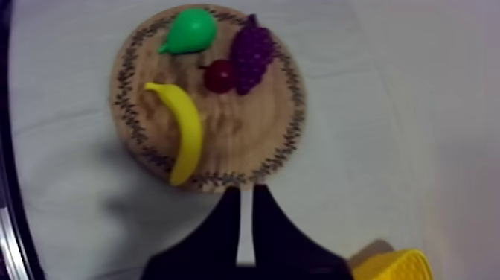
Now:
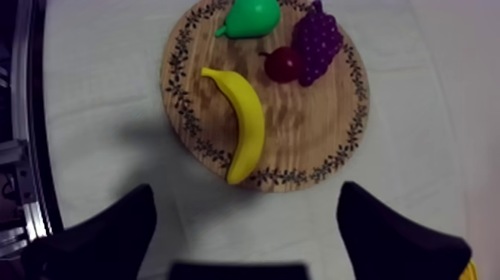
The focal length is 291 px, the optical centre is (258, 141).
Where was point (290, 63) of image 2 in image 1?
[225, 75]
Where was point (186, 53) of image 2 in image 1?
[132, 70]
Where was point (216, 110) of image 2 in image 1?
[160, 120]
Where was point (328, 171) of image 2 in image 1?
[267, 173]
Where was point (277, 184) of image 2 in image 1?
[217, 186]
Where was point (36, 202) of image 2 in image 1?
[4, 208]
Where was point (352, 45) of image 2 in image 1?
[288, 54]
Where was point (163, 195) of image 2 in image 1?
[115, 198]
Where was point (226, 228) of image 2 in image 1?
[172, 227]
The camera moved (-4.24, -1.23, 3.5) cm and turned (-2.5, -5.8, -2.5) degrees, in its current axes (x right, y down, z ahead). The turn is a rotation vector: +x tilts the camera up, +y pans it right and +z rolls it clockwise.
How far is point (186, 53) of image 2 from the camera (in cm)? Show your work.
Same point in image 1: (132, 70)
Lens distortion: too large to triangulate
Depth ≈ 35.2 cm
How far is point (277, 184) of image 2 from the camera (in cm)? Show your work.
Same point in image 1: (217, 186)
Lens distortion: small
Corrected for the turn = (217, 186) rotated by (2.5, 5.8, 2.5) degrees = (245, 172)
Parallax in x = 245 - 277 = -32 px
Pixels from centre = 245 - 258 = -13 px
Depth = (focal length * move right - pixels from centre * move ahead) / parallax = (291 * (-4.24) - (-13) * 3.5) / (-32) = (-1233.84 - (-45.5)) / (-32) = -1188.34 / (-32) = 37.1 cm
